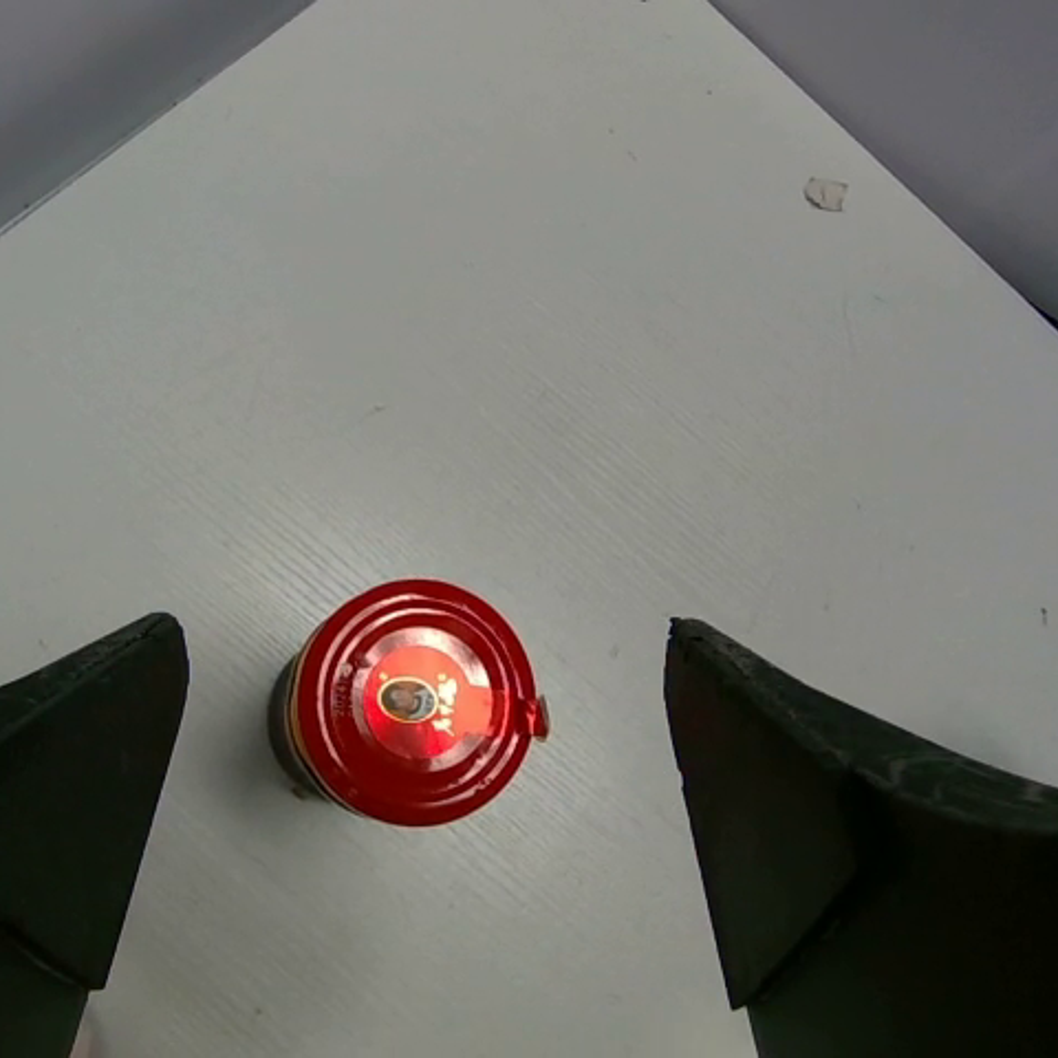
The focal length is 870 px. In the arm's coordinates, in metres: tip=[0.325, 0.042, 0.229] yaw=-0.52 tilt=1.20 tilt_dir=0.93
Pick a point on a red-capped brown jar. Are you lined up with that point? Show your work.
Red-capped brown jar: pixel (408, 710)
Where the gripper would land if lowered straight down: (335, 690)
Offset right in the picture ≈ 0.020 m
Offset up in the picture ≈ -0.005 m
Picture right, in the arm's axes = (cos(yaw), sin(yaw)) = (cos(-0.52), sin(-0.52)) = (0.868, -0.497)
Picture up, in the arm's axes = (-sin(yaw), cos(yaw)) = (0.497, 0.868)
Move = offset right × picture right + offset up × picture up = 0.020 × (0.868, -0.497) + (-0.005) × (0.497, 0.868) = (0.015, -0.014) m
New position = tip + move = (0.325, 0.042) + (0.015, -0.014) = (0.340, 0.028) m
Distance to move = √(0.015² + (-0.014)²) = 0.021 m
Lined up (within 0.02 m)? 0.021 ≥ 0.02, so no
